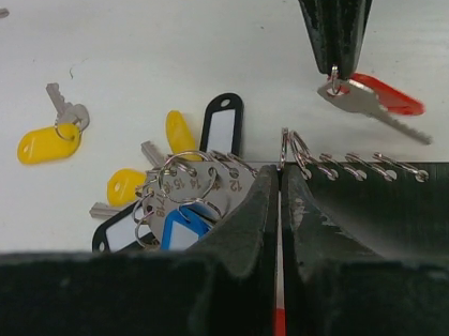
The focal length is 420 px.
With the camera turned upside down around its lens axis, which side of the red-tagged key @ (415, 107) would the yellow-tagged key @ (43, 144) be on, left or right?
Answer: right
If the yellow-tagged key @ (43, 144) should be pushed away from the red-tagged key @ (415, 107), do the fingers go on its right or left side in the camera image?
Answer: right
